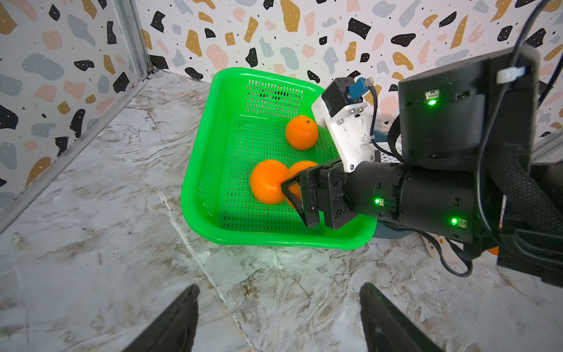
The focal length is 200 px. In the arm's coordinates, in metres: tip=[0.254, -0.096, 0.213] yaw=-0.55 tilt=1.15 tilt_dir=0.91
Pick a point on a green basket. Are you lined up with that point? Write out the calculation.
Green basket: pixel (255, 99)
Spot straight below the gripper: (240, 328)
Gap right in the picture ≈ -0.018 m (as if seen from straight overhead; perspective puts the point's pixel right of the landing spot)
Gap up in the picture ≈ 0.398 m
Picture right, in the arm's axes = (cos(yaw), sin(yaw)) = (cos(-0.55), sin(-0.55)) = (0.853, -0.523)
Picture up, in the arm's axes = (-sin(yaw), cos(yaw)) = (0.523, 0.853)
Move = gap right × picture right + gap up × picture up = -0.018 × (0.853, -0.523) + 0.398 × (0.523, 0.853) = (0.193, 0.349) m
Goal = tip + move = (0.254, -0.096) + (0.193, 0.349) = (0.447, 0.253) m
Distance to move = √(0.193² + 0.349²) = 0.399 m
Lined up (within 0.02 m)? 0.399 ≥ 0.02, so no
